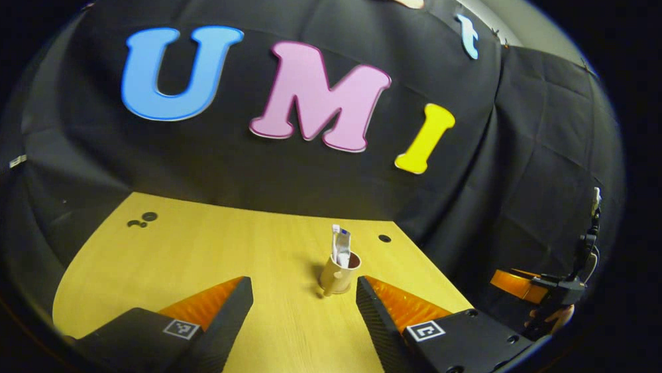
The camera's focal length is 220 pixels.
Q1. which one is more distant the spot at pixel (380, 251) or the spot at pixel (297, 276)
A1. the spot at pixel (380, 251)

Q2. Of the spot at pixel (363, 285) and the spot at pixel (403, 160), is the latter farther from the camera?
A2. yes

Q3. Can you tell how far the spot at pixel (178, 199) is from the camera?
A3. 60.0 centimeters

Q4. Checking: how far is the spot at pixel (321, 41) from my camera right now?
A4. 41.2 centimeters

Q5. Find the depth of the spot at pixel (132, 158).
A5. 42.9 centimeters

Q6. Q: distance between the spot at pixel (132, 158) and the spot at pixel (403, 160)?
A6. 89.8 centimeters

